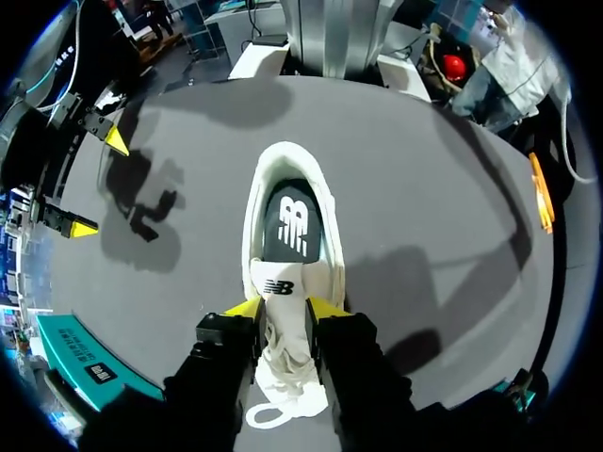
Where along the depth axis is pixel (360, 202), counting from the camera? Tell me briefly.
Maybe 249 mm.

From where this photo was taken, how far away is pixel (284, 187)? Answer in a sentence.
It's roughly 210 mm from the lens.

I need to know if pixel (370, 208) is closer than 100 mm to the camera.
No.

Need depth of pixel (201, 287) from the camera. Answer in a sentence.
Its depth is about 238 mm.

i need the depth for pixel (171, 96)
Answer in a sentence.
It's roughly 330 mm from the lens.

Who is nearer to the camera, pixel (252, 243) or pixel (332, 74)? Tell me briefly.
pixel (252, 243)

Let me check the distance from pixel (171, 96) to pixel (284, 187). Answer in a sentence.
My estimate is 397 mm.

If you measured straight from pixel (201, 287) to pixel (360, 202) with a ruler, what would you get? Answer in a sentence.
It comes to 239 mm.

